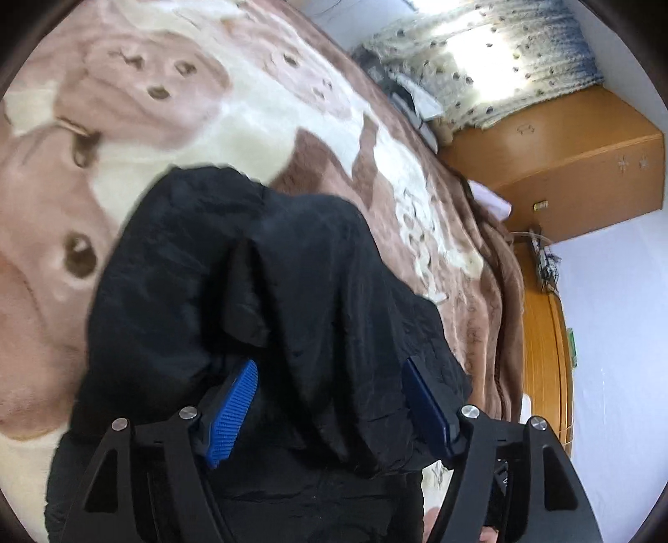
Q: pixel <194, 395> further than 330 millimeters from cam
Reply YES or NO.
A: NO
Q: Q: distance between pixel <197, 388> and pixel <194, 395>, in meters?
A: about 0.005 meters
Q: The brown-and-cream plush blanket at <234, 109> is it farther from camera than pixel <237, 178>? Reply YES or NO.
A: YES
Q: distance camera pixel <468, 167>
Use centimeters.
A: about 119.1 centimeters
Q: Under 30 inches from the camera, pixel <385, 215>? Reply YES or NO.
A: YES
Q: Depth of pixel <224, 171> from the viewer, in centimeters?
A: about 15.0 centimeters
